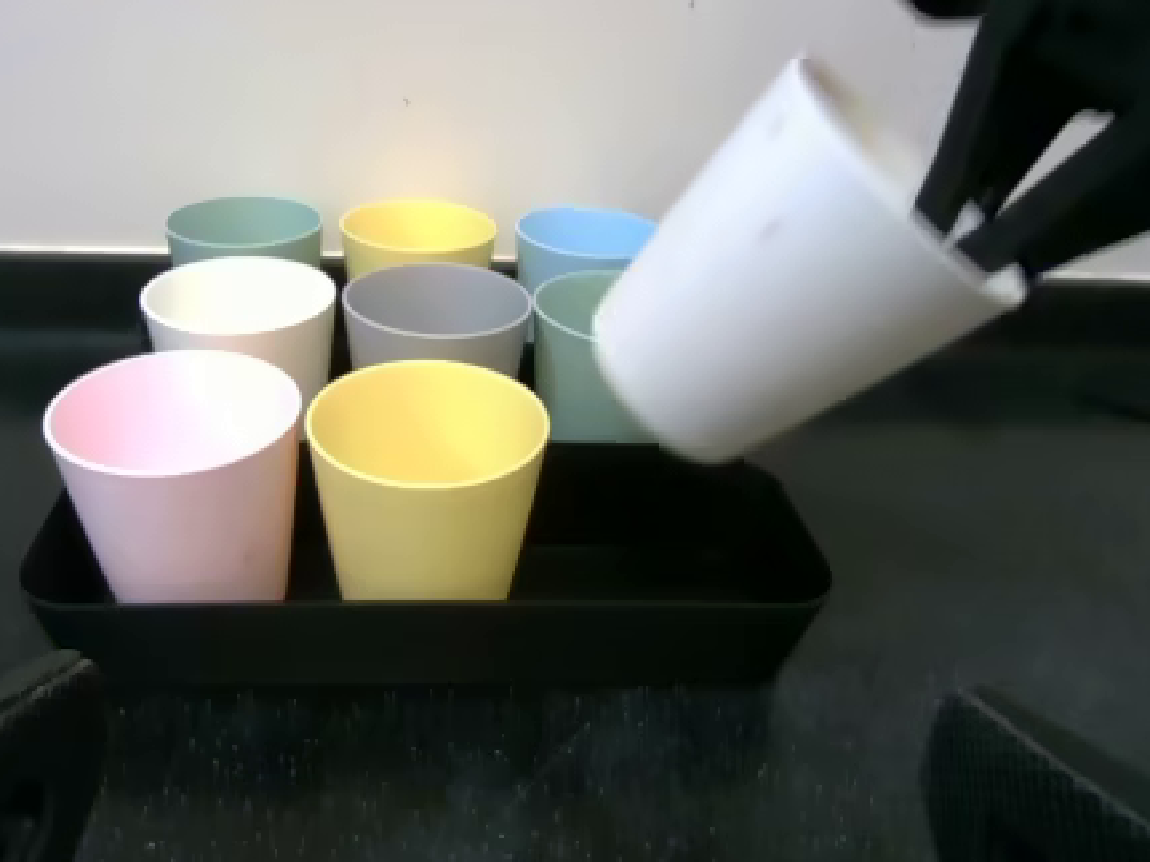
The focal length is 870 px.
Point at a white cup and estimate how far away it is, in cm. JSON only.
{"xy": [793, 289], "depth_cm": 18.0}
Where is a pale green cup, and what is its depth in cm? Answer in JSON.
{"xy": [591, 422], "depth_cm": 34.6}
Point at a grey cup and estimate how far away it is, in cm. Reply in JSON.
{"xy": [430, 310], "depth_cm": 36.3}
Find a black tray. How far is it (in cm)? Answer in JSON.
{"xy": [676, 577], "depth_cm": 34.4}
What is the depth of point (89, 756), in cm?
9.8
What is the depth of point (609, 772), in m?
0.266
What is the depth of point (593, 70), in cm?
44.3
